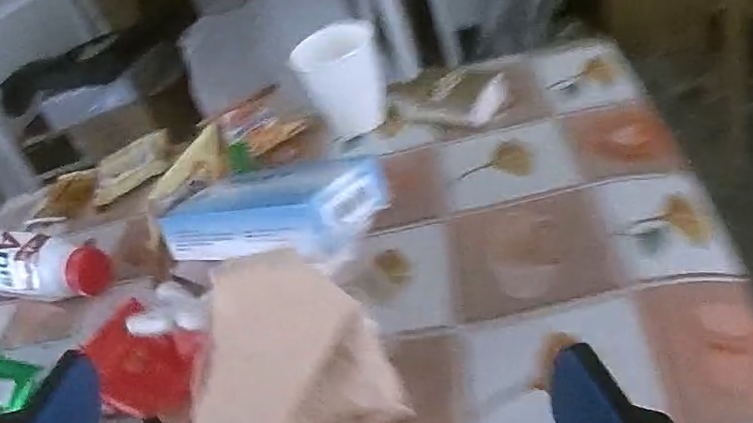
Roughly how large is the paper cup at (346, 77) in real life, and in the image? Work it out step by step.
Real size ≈ 10.4 cm
Edge pixels: (322, 28), (373, 129)
Apparent size = √((373 − 322)² + (129 − 28)²) = 113 px
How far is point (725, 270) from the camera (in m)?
0.277
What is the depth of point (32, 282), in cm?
45.0
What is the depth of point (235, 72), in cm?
150.7
